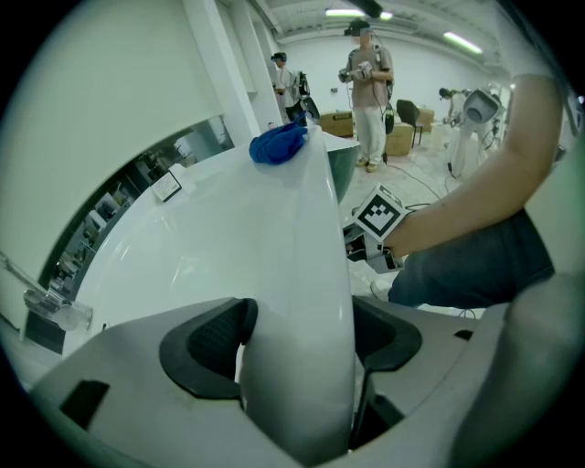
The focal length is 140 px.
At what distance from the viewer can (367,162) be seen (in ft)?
5.341

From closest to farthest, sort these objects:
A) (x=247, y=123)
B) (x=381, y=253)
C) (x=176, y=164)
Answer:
(x=381, y=253) < (x=176, y=164) < (x=247, y=123)

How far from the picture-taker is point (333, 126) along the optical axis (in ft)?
7.518

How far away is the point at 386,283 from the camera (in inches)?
28.31

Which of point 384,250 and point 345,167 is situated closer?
point 384,250

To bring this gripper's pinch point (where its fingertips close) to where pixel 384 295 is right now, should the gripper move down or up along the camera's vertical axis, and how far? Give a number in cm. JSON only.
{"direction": "down", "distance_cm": 31.8}

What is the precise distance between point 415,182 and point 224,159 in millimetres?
1902

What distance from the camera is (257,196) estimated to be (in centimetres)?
16.5

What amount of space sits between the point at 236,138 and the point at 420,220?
4.264 ft

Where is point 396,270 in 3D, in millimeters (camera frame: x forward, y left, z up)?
(233, -200, -76)

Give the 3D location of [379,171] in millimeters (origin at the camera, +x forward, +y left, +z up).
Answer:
(1515, -1075, 774)

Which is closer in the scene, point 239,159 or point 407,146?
point 239,159

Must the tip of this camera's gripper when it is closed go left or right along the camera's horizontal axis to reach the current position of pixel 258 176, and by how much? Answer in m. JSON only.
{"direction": "left", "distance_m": 0.059}

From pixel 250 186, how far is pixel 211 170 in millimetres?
138

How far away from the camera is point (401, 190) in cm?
122.4

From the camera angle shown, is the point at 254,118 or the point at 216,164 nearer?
the point at 216,164

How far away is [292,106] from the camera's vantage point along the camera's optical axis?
1689 mm

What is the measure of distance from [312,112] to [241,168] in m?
2.477

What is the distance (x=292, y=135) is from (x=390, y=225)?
21.2 centimetres

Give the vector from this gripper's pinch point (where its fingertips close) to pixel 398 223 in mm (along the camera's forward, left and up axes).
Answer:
(86, -163, 67)

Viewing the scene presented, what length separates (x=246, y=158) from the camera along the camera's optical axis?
8.65 inches

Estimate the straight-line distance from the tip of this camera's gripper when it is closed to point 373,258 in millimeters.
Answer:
176

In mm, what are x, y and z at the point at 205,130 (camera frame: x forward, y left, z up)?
(967, 831, 943)

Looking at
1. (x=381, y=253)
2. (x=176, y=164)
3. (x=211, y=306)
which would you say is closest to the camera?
(x=211, y=306)

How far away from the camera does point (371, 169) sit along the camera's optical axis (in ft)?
4.967

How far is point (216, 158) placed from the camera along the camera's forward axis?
1.108 feet

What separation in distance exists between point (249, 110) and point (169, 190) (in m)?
1.096
